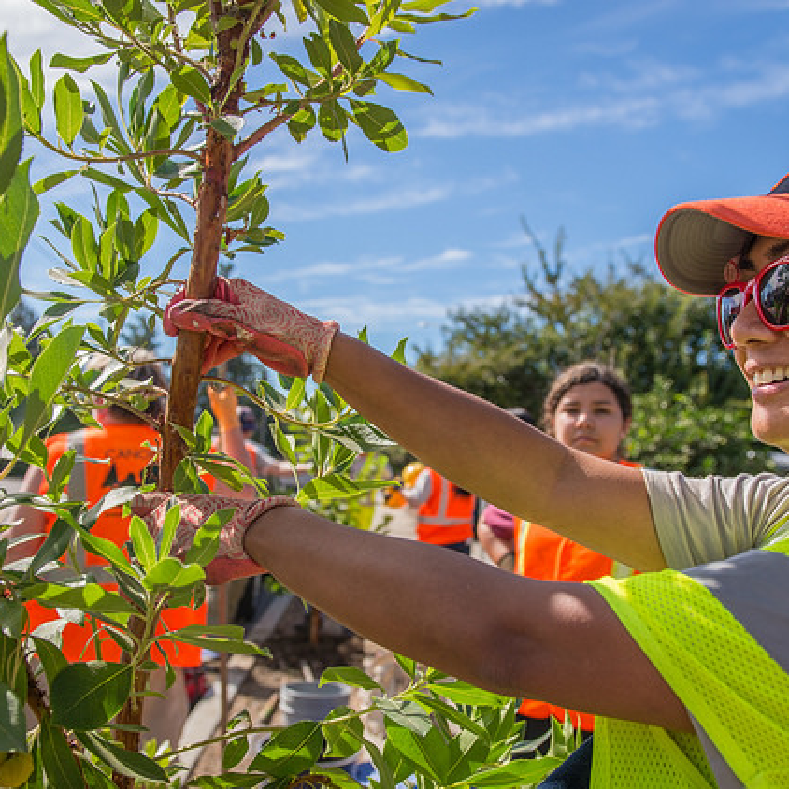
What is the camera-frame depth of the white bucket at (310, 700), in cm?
377.7
